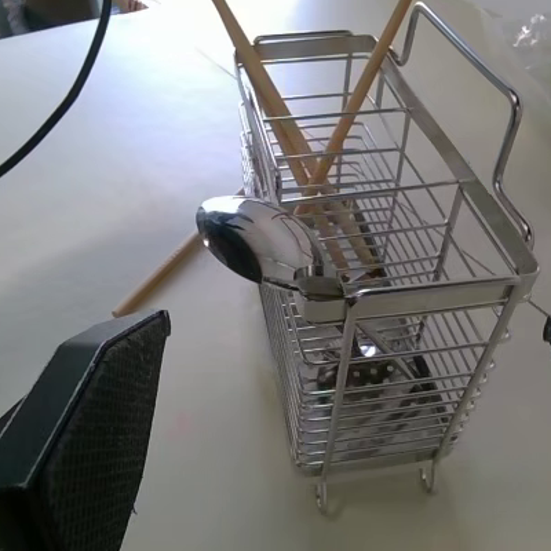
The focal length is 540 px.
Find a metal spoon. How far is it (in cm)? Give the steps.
Position in the image: (259, 241)
Edge pixels: (256, 281), (290, 213)
Size in pixels = sqrt((290 - 256)^2 + (281 - 213)^2) = 76 px
True size ≈ 2.5 cm
Distance = focal length * true size / size in pixels = 540 * 2.5 / 76 = 17.8 cm
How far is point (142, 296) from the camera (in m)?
0.364
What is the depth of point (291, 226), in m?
0.176
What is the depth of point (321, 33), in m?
0.298
